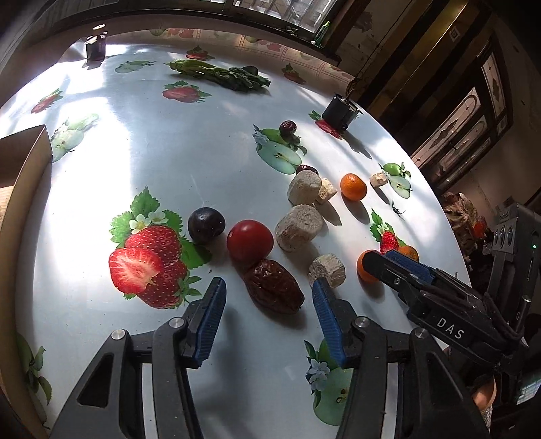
> I need to know if the surface at (162, 205) is closer than 30 cm to the camera. (yes/no)
Yes.
> I need to know if the surface at (163, 199) is closer than 30 cm to the camera. (yes/no)
Yes.
> I need to know if the surface at (305, 131) is closer than 50 cm to the camera. (yes/no)
Yes.
> I need to know if the surface at (351, 375) is closer than 10 cm to the camera. (yes/no)
No.
